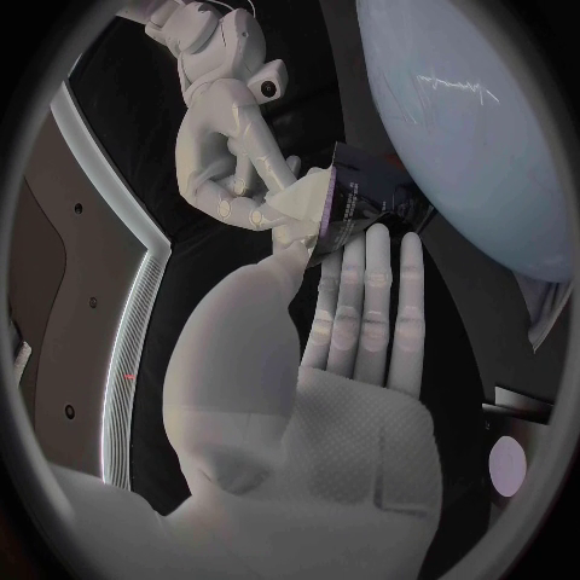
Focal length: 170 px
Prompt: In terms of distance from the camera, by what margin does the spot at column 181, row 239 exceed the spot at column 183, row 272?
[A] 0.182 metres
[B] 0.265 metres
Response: [A] 0.182 metres

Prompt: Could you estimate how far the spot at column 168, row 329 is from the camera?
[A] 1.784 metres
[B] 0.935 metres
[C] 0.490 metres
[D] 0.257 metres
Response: [B] 0.935 metres

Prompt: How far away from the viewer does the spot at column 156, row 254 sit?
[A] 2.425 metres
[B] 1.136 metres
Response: [B] 1.136 metres

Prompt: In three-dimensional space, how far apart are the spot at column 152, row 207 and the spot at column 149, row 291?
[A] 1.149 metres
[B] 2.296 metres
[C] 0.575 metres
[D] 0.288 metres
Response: [C] 0.575 metres

